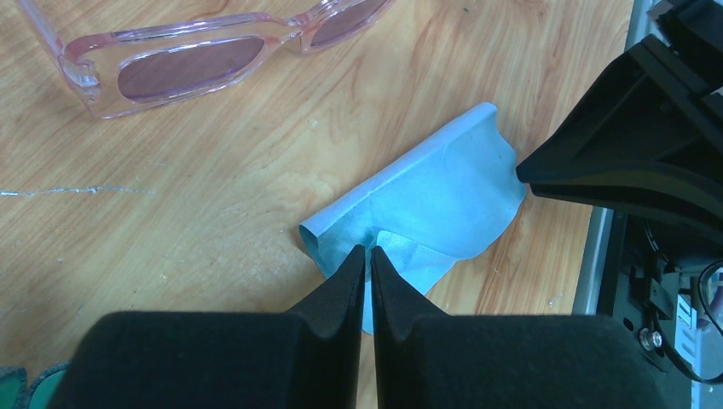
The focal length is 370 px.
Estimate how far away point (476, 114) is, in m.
0.205
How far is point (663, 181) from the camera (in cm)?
13.2
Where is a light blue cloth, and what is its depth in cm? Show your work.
Location: (432, 209)
Endpoints: (391, 164), (456, 260)
Span in pixels = √((456 − 391)² + (260 − 164)²) = 116 px
Real span ≈ 5.8 cm
Distance = focal length × real span / span in pixels = 370 × 5.8 / 116 = 18.5 cm
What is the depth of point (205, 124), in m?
0.144
